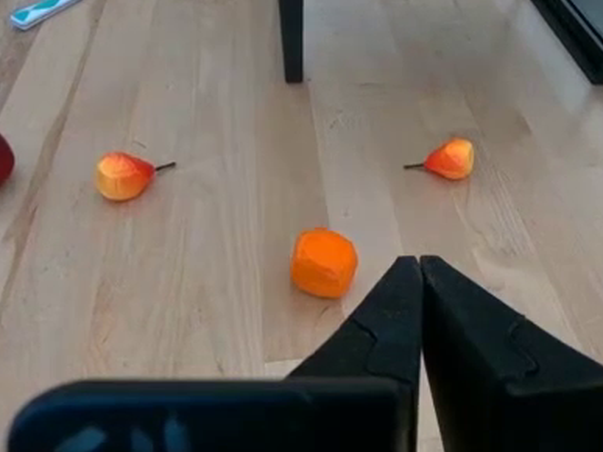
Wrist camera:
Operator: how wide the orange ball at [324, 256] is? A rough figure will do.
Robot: 4 centimeters
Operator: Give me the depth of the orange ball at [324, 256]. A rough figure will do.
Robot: 29 centimeters
